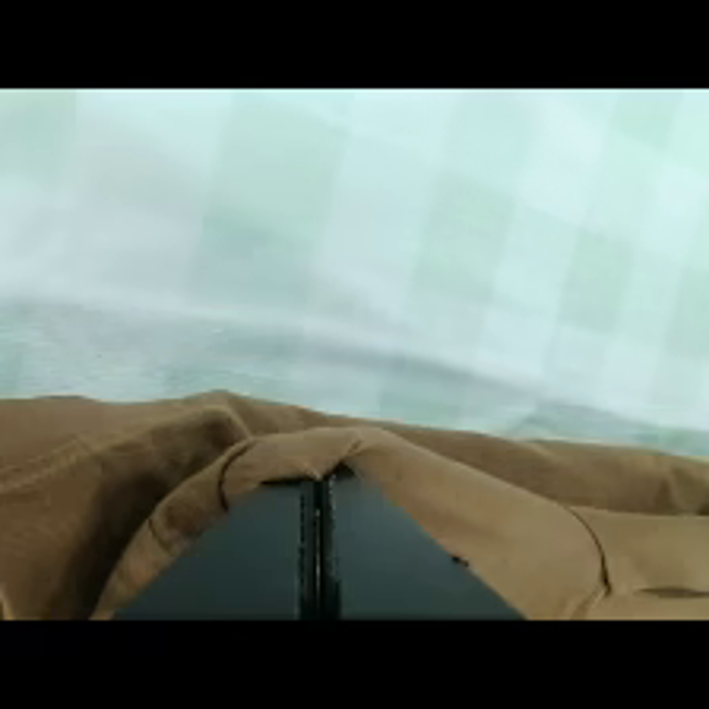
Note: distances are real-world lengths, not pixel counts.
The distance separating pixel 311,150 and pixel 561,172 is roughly 4.3 inches.
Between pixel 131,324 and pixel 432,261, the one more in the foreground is pixel 131,324.
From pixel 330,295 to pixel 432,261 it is 1.7 inches.
